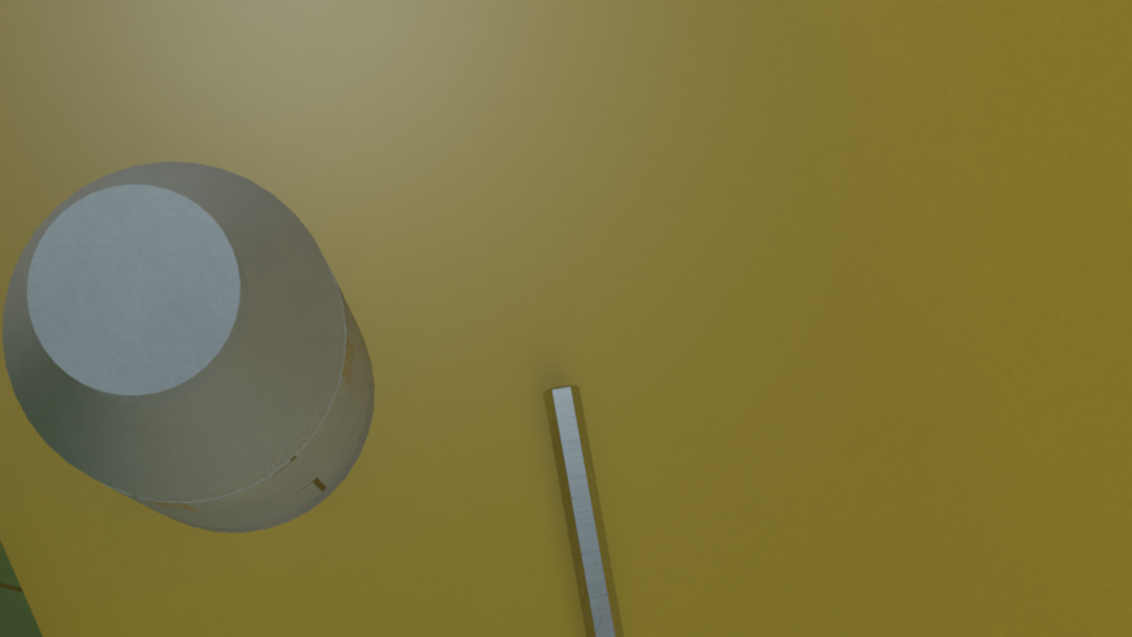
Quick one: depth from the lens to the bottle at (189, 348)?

45.3 cm

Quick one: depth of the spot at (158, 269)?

45.4 cm

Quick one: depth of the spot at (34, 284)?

45.4 cm

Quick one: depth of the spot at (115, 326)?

45.3 cm

